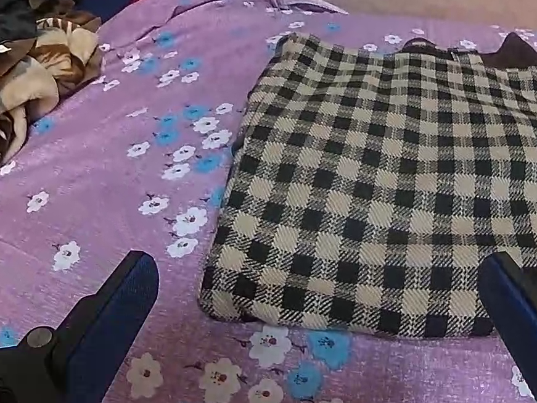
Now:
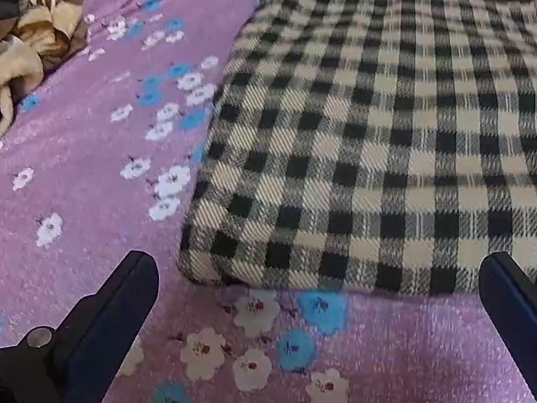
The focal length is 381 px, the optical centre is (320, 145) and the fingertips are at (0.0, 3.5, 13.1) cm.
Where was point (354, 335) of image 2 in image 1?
[356, 369]
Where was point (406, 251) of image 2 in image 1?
[405, 299]
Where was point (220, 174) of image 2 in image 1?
[240, 221]
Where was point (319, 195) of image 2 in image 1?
[330, 247]
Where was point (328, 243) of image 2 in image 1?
[337, 289]
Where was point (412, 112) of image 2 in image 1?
[415, 174]
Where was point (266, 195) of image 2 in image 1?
[282, 244]
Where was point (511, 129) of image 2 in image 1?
[502, 193]
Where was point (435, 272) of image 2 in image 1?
[429, 318]
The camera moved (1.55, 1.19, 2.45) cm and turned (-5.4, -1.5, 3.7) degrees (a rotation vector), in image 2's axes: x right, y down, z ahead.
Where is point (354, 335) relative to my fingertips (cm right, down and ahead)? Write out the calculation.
In image 1: (356, 369)
Lens distortion: too large to triangulate
Depth ≈ 16.1 cm
Right of the camera ≈ 1.6 cm
Down from the camera ≈ 8.8 cm
From the fingertips = (right, down, depth) - fingertips = (1.6, 8.8, 16.1) - (0.0, 3.5, 13.1) = (1.6, 5.3, 3.0) cm
If I closed now, would that point be between the fingertips? no
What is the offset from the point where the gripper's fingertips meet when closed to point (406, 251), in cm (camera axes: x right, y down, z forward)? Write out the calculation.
In image 1: (405, 299)
Lens distortion: too large to triangulate
Depth ≈ 17.8 cm
Right of the camera ≈ 4.2 cm
Down from the camera ≈ 5.2 cm
From the fingertips = (right, down, depth) - fingertips = (4.2, 5.2, 17.8) - (0.0, 3.5, 13.1) = (4.2, 1.7, 4.7) cm
If I closed now, would that point be between the fingertips? no
